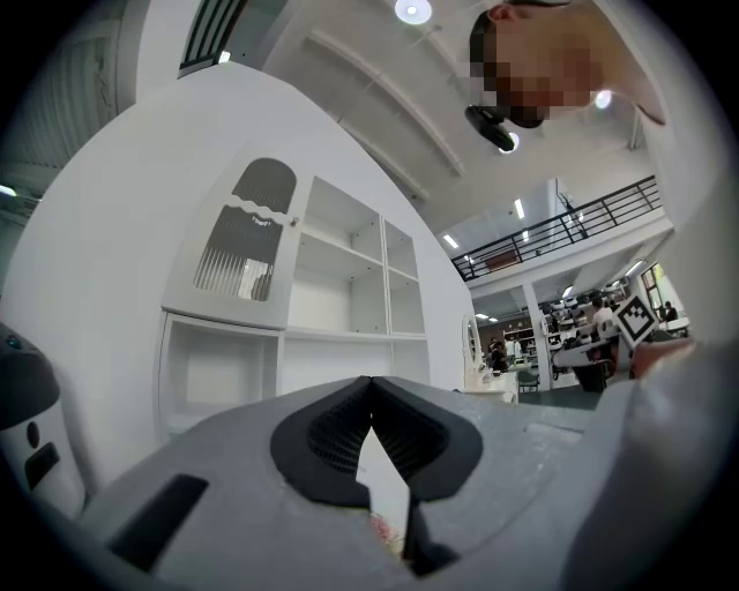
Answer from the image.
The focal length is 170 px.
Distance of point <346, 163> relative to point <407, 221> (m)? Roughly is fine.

0.79 m

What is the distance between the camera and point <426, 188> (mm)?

5026 mm

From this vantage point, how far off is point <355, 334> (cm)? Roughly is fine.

57 cm

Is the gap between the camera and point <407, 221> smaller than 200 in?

yes

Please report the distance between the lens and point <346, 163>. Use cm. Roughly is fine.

126 cm

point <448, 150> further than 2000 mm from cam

yes

